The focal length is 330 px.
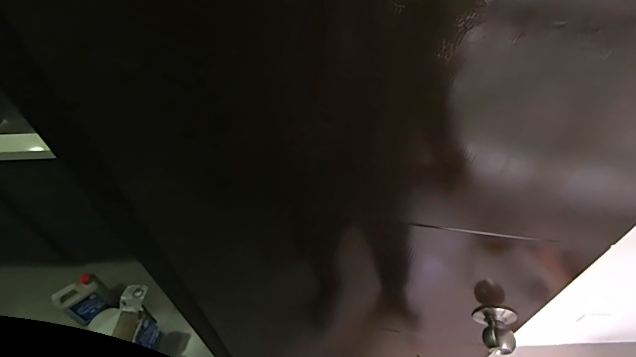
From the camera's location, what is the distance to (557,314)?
1513mm

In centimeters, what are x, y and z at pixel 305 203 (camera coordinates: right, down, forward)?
(-5.5, 11.1, 148.8)

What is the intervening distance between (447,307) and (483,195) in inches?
19.28

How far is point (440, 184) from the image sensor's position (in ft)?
4.833

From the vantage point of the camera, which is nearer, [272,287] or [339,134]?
[339,134]

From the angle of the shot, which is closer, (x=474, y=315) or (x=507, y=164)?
(x=474, y=315)

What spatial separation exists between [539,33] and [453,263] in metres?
0.894

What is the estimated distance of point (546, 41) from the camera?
1.150 meters

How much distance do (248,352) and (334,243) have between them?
0.624 m

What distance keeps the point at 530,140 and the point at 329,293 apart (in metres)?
1.054

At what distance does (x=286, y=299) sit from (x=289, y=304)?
25 millimetres

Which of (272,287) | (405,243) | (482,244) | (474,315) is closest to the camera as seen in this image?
(474,315)

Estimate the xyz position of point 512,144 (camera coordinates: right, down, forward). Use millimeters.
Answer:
(789, -137, 1341)

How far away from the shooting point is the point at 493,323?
1.950 ft

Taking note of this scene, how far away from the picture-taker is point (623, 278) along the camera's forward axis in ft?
4.459

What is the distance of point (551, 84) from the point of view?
1182 millimetres

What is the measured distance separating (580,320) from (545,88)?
104.3cm

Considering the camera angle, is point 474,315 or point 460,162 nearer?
point 474,315

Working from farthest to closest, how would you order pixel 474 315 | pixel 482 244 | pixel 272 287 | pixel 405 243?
pixel 272 287
pixel 405 243
pixel 482 244
pixel 474 315

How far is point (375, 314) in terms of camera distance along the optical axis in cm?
145.1

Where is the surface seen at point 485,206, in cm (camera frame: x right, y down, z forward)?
(71.5, 11.8, 141.2)

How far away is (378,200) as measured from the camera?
1.483 m

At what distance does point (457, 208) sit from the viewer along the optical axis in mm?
1463
